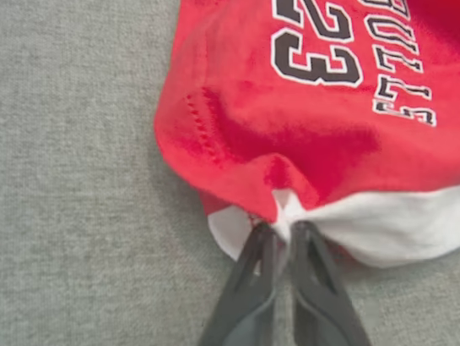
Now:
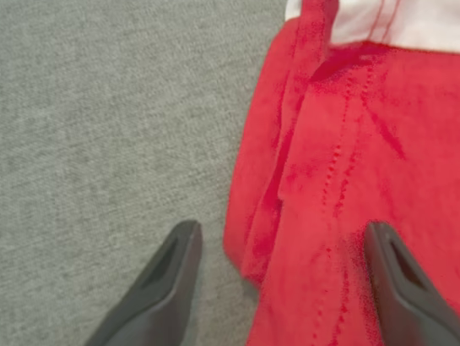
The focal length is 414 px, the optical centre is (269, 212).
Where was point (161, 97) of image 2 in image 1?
out of view
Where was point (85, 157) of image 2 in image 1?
out of view
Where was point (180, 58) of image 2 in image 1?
out of view
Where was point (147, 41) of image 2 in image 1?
out of view
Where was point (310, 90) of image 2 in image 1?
out of view
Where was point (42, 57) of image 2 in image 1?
out of view
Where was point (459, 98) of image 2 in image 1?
out of view
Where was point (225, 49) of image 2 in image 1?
out of view
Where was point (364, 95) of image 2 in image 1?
out of view
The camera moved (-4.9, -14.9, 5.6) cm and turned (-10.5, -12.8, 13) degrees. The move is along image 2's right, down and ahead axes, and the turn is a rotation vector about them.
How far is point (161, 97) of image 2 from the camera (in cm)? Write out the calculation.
In image 1: out of view, so can't triangulate
Estimated depth ≈ 13.4 cm
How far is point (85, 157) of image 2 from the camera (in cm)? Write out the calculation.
In image 1: out of view, so can't triangulate
Estimated depth ≈ 12.4 cm
